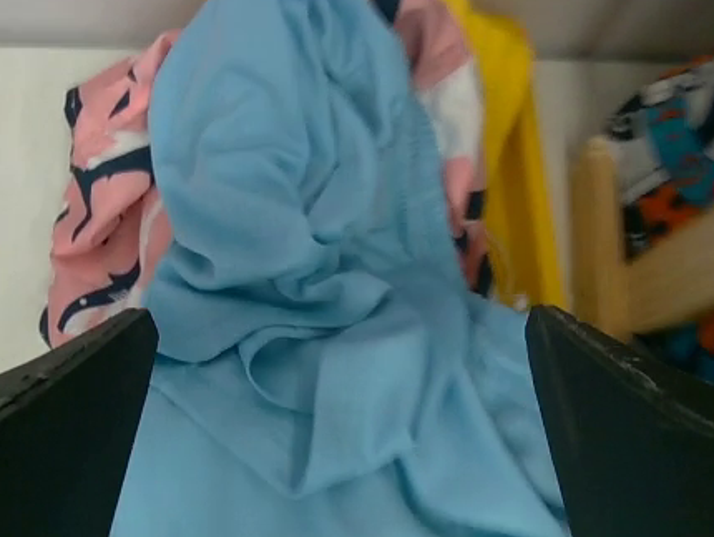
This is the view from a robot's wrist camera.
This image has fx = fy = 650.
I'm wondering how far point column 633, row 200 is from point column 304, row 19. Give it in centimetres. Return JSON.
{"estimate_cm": 24.5}
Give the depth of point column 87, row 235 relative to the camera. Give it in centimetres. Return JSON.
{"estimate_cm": 41.2}
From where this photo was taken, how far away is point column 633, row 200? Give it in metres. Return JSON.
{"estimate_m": 0.428}
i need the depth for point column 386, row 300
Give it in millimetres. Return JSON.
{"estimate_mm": 335}
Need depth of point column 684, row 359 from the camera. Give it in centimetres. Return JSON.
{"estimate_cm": 35.4}
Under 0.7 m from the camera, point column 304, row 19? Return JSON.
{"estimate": true}
